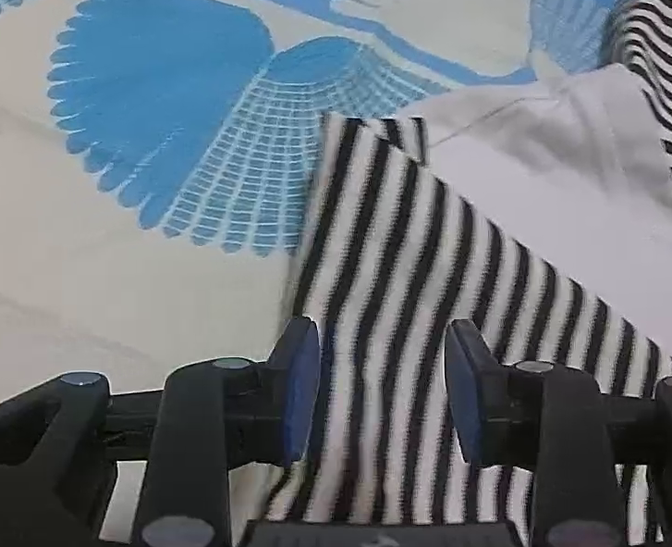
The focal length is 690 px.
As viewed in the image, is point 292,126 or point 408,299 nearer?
point 408,299

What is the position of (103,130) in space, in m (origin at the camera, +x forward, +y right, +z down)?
(0.351, -0.126, -0.074)

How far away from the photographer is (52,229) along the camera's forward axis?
0.321 m

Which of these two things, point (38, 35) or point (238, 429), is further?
point (38, 35)

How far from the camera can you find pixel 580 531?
0.063 metres

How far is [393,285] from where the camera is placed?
0.313m

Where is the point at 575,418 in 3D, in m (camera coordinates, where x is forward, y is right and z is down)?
(0.087, 0.032, 0.020)

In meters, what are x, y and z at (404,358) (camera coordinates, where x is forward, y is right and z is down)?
(0.293, 0.029, 0.037)

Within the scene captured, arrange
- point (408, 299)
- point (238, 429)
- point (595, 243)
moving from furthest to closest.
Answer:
point (595, 243) > point (408, 299) > point (238, 429)

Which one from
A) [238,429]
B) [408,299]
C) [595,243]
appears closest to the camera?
[238,429]

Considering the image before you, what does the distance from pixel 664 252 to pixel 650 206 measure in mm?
29

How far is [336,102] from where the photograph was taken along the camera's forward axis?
0.382 metres

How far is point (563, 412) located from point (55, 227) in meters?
0.290

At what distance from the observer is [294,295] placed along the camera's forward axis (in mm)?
321

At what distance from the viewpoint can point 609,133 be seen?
0.368 meters

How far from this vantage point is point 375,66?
399mm

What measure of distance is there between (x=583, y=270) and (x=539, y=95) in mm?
107

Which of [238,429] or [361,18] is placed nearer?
[238,429]

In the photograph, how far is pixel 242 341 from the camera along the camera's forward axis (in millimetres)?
314

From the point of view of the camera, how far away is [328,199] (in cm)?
33.4

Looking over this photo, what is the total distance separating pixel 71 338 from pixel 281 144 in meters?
0.151

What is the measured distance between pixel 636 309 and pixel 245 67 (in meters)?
0.259

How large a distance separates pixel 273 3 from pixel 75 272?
0.705 ft
